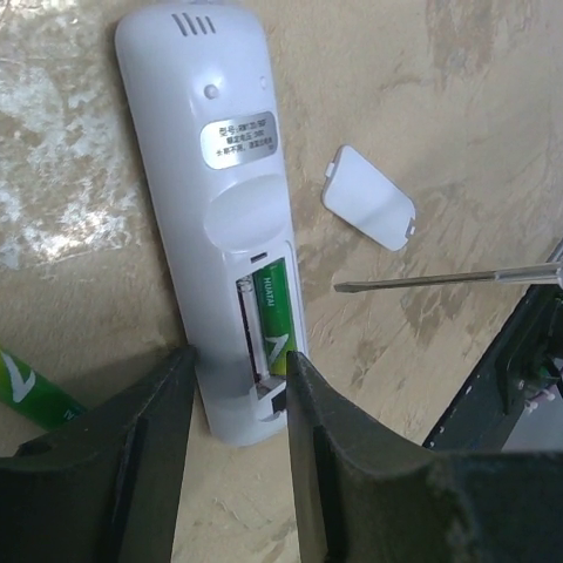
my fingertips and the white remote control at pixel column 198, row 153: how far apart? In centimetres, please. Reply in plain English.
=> The distance separating the white remote control from the fingertips is 6.7 centimeters.
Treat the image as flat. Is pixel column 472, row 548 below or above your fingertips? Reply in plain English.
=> In the image, pixel column 472, row 548 is below the fingertips.
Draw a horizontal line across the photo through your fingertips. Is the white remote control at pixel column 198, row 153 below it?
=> No.
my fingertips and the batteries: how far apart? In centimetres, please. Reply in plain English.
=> The distance separating the batteries from the fingertips is 2.1 centimeters.
